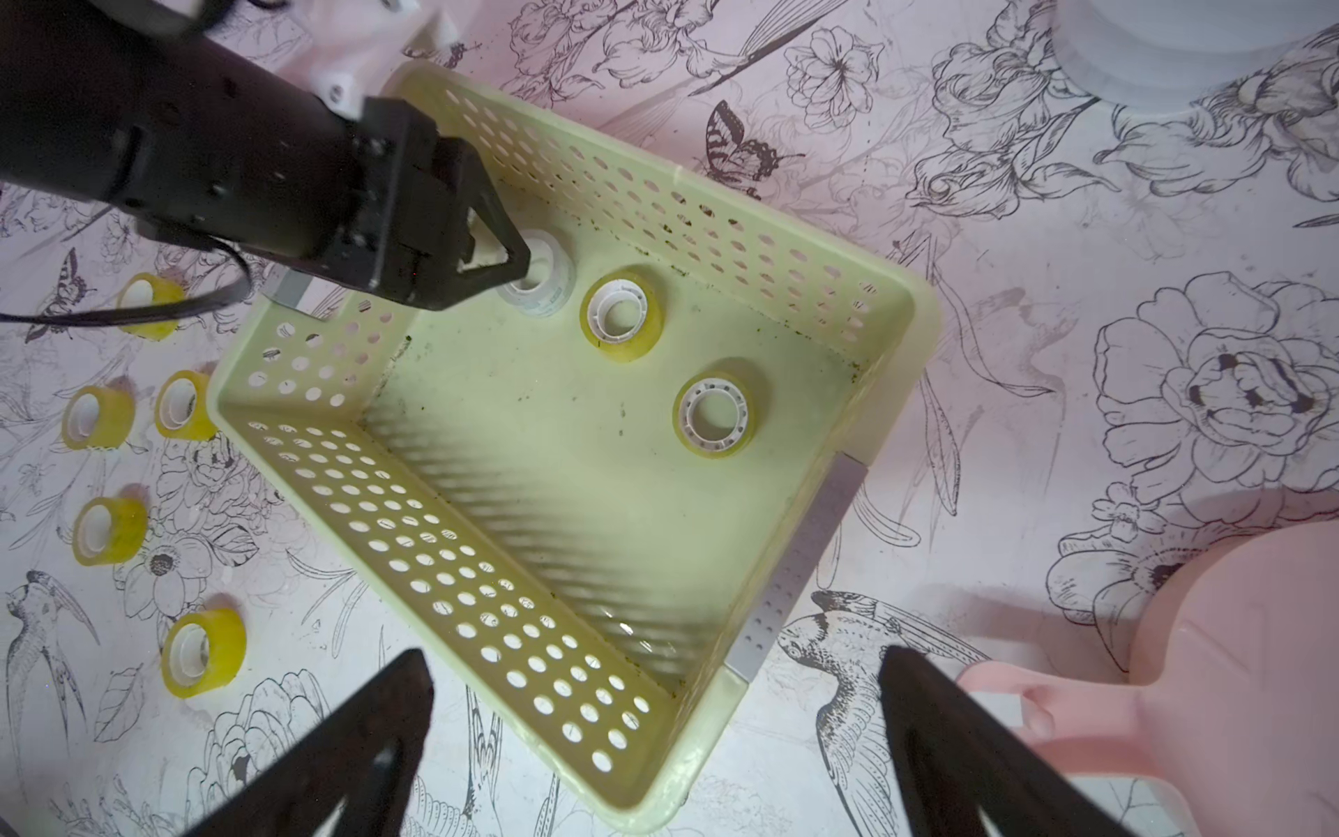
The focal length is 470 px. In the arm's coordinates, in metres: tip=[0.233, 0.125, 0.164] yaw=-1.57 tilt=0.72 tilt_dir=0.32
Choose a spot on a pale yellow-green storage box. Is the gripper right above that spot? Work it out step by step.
Pale yellow-green storage box: at (597, 565)
Going straight down, the gripper lands at: (739, 586)
Error right in the image ≈ -0.078 m
Error up in the image ≈ 0.007 m
Image right, in the arm's axes = (cos(yaw), sin(yaw)) = (cos(-1.57), sin(-1.57)) = (0.001, -1.000)
Image up, in the arm's axes = (-sin(yaw), cos(yaw)) = (1.000, 0.001)
Move = error right * image right + error up * image up = -0.078 * (0.001, -1.000) + 0.007 * (1.000, 0.001) = (0.007, 0.078) m
Goal = tip + move = (0.233, 0.125) + (0.007, 0.078) = (0.240, 0.203) m
Distance to move = sqrt(0.007^2 + 0.078^2) = 0.078 m
Lined up (within 0.02 m)? 0.078 >= 0.02, so no
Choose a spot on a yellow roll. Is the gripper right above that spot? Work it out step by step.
Yellow roll: at (206, 637)
Going straight down, the gripper lands at: (739, 586)
Error right in the image ≈ -0.367 m
Error up in the image ≈ -0.048 m
Image right, in the arm's axes = (cos(yaw), sin(yaw)) = (cos(-1.57), sin(-1.57)) = (0.001, -1.000)
Image up, in the arm's axes = (-sin(yaw), cos(yaw)) = (1.000, 0.001)
Move = error right * image right + error up * image up = -0.367 * (0.001, -1.000) + (-0.048) * (1.000, 0.001) = (-0.048, 0.367) m
Goal = tip + move = (0.233, 0.125) + (-0.048, 0.367) = (0.185, 0.492) m
Distance to move = sqrt((-0.048)^2 + 0.367^2) = 0.370 m
Lined up (within 0.02 m)? 0.370 >= 0.02, so no
